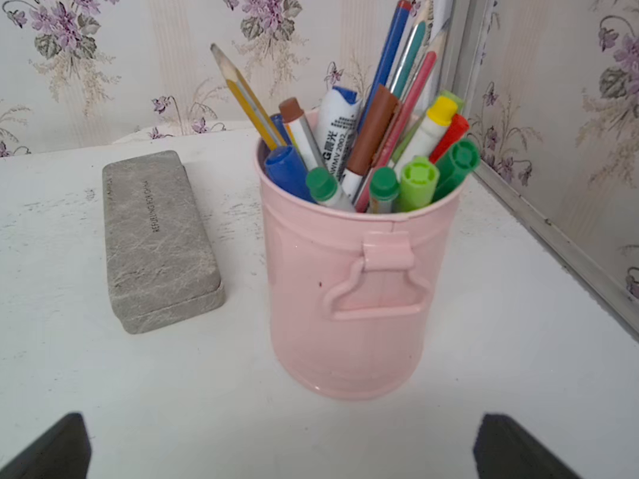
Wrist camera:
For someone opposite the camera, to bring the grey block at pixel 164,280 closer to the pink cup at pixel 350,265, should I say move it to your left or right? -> left
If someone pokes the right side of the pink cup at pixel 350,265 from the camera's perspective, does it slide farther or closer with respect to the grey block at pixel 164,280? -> closer
